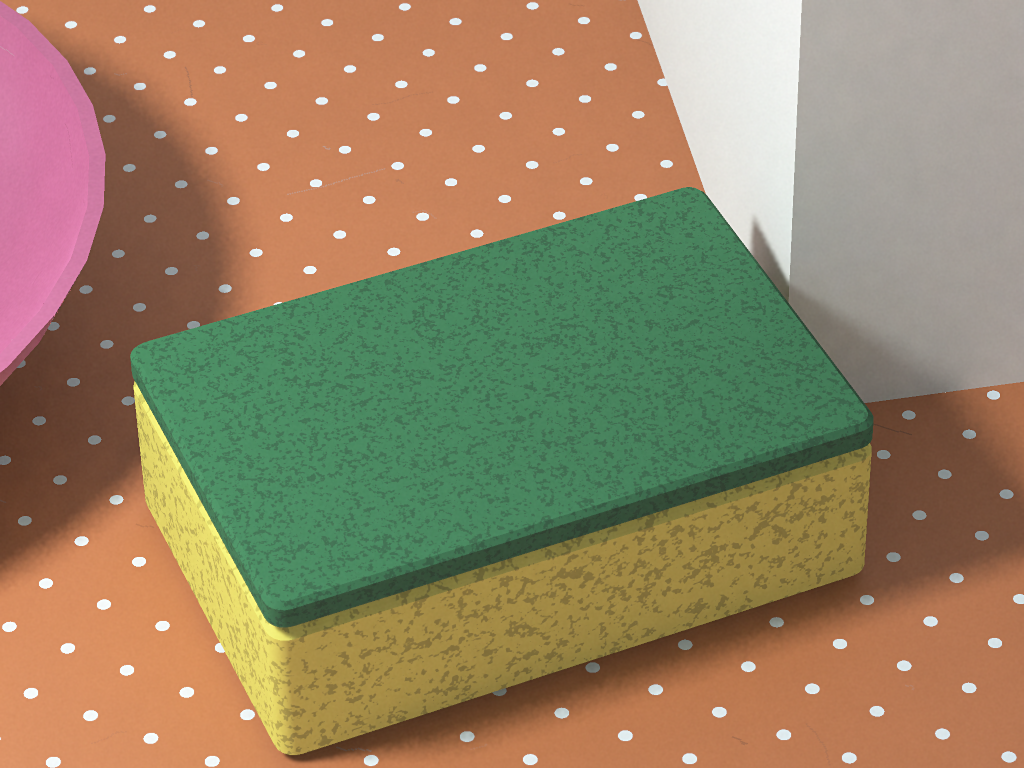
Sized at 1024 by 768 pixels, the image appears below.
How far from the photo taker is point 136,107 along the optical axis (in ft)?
2.583

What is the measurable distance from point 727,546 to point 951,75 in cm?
9.1

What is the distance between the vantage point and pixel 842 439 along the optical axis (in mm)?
657

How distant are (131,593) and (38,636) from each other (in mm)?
19

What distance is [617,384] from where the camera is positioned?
66.6cm

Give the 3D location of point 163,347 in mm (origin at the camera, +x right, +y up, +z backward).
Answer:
(-61, 6, -675)

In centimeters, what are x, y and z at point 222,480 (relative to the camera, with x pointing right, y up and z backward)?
(-4.9, -1.6, -64.9)

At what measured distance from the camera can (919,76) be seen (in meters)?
0.668

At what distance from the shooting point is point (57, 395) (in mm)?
722

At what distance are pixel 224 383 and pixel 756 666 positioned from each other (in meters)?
0.104

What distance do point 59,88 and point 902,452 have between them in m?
0.174

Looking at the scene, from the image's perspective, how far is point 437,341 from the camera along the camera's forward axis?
26.56 inches

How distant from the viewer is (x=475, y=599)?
64.4cm

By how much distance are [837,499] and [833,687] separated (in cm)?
3.2

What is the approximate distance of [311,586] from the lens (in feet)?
2.066

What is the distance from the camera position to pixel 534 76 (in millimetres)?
793

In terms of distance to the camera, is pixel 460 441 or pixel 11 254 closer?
pixel 460 441

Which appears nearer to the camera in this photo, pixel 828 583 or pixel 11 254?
pixel 828 583

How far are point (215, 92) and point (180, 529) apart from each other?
144 millimetres

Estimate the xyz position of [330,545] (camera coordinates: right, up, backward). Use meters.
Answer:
(-0.030, -0.027, -0.637)
